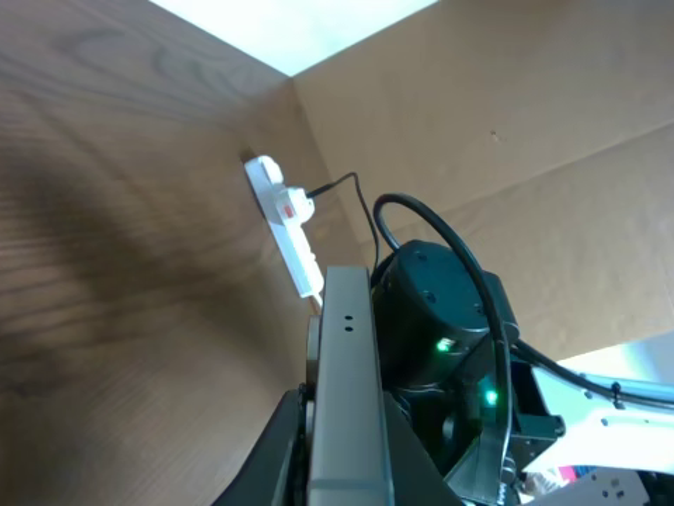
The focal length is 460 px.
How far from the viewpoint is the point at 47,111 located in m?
0.346

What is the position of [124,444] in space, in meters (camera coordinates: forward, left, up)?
(0.304, 0.140, -0.127)

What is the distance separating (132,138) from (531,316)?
853mm

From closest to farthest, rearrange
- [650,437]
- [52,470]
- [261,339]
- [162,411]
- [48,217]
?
[52,470]
[650,437]
[48,217]
[162,411]
[261,339]

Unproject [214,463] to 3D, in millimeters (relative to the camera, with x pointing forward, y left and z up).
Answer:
(376, 100, -172)

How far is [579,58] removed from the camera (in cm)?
87.3

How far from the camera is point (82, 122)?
1.233 feet

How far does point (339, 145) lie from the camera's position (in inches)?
40.50

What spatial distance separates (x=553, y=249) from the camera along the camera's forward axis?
941 millimetres

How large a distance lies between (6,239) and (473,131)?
2.825 feet

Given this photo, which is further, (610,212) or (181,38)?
(610,212)

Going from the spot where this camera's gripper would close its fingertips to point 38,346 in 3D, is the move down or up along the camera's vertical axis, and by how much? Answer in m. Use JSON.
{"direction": "down", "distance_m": 0.022}

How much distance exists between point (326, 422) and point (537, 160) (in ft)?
3.168

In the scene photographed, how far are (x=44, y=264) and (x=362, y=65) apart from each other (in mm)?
843

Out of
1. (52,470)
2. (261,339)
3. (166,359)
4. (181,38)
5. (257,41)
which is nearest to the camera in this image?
(52,470)

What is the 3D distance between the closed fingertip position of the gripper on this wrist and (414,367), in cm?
12.9

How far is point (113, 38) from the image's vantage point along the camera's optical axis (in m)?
0.458

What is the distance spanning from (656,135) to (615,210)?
0.158 metres

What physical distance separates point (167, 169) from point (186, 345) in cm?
18.1

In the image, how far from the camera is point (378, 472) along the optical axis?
6.2 centimetres

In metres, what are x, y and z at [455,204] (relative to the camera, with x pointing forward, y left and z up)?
(0.980, -0.257, 0.105)

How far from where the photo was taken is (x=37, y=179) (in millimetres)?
317

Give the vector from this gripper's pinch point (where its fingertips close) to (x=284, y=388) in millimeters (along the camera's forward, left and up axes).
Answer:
(427, 62, -121)

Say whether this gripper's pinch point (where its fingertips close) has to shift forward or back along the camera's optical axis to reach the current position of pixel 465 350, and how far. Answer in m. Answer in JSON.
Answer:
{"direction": "forward", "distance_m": 0.118}

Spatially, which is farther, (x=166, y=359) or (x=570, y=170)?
(x=570, y=170)

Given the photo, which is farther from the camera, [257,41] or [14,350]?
[257,41]

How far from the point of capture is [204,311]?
0.436 m
